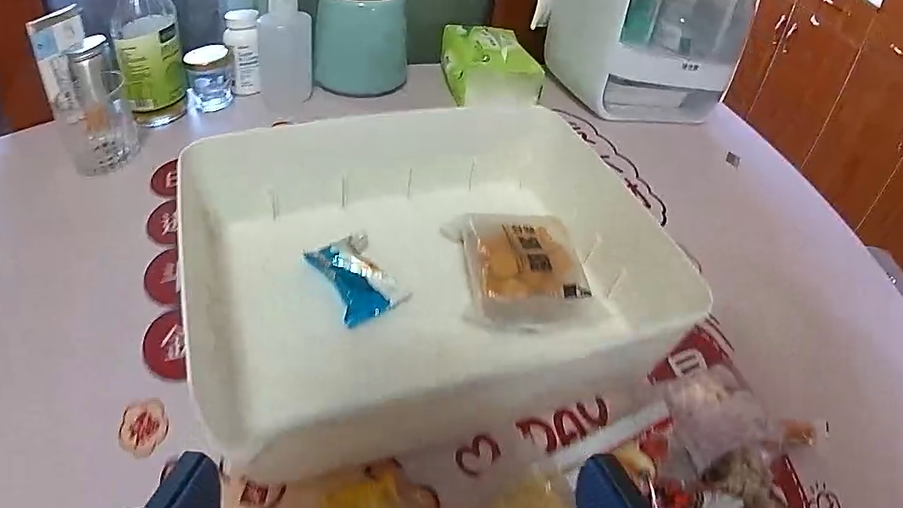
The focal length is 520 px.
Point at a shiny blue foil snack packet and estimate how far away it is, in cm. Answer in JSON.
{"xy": [369, 293], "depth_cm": 36.5}
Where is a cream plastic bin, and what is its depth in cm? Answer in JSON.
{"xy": [298, 396], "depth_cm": 32.7}
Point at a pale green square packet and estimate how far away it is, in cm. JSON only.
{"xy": [487, 66], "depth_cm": 53.1}
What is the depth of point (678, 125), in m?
0.622
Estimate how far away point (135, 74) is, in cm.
46.1
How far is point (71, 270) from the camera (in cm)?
38.4
